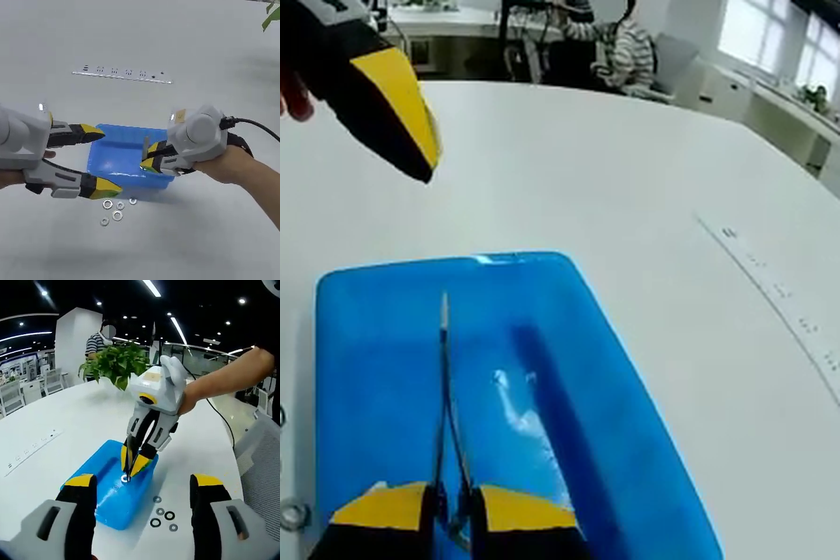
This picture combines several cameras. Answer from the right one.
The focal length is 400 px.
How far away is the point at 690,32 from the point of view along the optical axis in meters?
3.564

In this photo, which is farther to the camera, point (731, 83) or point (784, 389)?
point (731, 83)

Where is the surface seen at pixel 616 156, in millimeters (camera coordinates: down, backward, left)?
(-151, -476, -76)

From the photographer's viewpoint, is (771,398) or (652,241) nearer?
(771,398)

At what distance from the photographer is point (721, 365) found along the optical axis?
0.249m

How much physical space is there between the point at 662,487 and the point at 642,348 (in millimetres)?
117

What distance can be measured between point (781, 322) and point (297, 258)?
1.250 feet

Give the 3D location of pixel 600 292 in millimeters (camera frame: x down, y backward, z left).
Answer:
(8, -272, -28)

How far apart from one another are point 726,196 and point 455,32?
1825mm

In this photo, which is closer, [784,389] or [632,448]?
[632,448]

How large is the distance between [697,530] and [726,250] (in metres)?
0.300

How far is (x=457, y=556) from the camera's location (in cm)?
12.5

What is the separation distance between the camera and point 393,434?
0.517ft

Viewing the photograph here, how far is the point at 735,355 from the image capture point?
0.853 feet

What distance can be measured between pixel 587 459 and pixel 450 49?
3.061 metres

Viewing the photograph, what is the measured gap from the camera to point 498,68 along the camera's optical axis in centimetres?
188.5

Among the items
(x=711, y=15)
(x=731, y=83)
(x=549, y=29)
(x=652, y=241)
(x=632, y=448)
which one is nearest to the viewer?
(x=632, y=448)

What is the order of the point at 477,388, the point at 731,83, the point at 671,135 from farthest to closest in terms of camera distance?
the point at 731,83 > the point at 671,135 > the point at 477,388

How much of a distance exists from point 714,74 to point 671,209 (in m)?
3.238

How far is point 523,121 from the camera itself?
0.507 meters

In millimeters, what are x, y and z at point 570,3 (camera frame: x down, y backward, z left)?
(-1297, -1554, -139)

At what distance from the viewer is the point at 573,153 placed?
0.452m

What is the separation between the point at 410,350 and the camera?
0.193 m
